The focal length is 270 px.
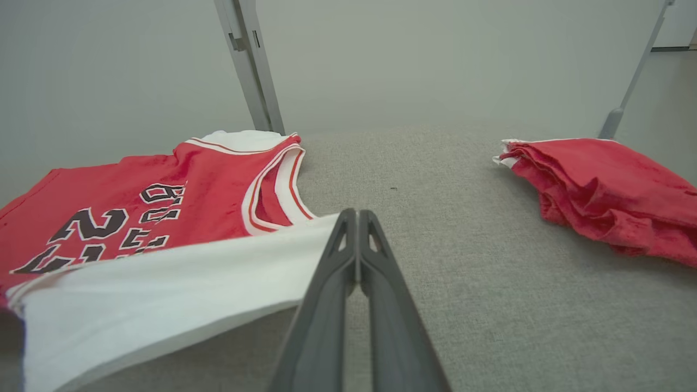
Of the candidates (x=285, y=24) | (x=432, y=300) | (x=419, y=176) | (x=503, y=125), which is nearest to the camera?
(x=432, y=300)

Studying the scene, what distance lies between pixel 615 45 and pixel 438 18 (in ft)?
1.523

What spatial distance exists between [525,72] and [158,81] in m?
0.918

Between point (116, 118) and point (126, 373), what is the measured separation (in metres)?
0.783

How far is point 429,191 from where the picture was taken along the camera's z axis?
0.892 ft

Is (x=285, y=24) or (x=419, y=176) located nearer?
(x=419, y=176)

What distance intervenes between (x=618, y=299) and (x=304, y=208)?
0.246 m

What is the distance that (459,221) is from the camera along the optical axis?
236mm

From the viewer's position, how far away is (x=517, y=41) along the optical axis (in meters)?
0.622

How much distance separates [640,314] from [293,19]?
70.6 cm

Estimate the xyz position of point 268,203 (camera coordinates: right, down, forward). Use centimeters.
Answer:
(-7.8, 0.9, 26.9)

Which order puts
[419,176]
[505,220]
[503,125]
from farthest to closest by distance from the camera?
[503,125], [419,176], [505,220]

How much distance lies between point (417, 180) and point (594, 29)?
0.717m

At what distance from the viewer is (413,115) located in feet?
2.356

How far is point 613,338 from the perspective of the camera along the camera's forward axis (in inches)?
5.91

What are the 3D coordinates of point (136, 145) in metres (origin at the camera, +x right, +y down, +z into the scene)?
(-0.590, -0.140, 0.741)

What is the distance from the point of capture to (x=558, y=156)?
8.66 inches

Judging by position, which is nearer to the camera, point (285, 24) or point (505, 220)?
point (505, 220)

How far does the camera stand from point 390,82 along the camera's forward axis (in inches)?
26.39

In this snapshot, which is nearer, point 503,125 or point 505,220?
point 505,220

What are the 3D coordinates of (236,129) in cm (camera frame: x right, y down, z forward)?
(-30.1, -17.9, 72.7)

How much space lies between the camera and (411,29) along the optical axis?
606 mm

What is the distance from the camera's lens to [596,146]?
0.262 meters
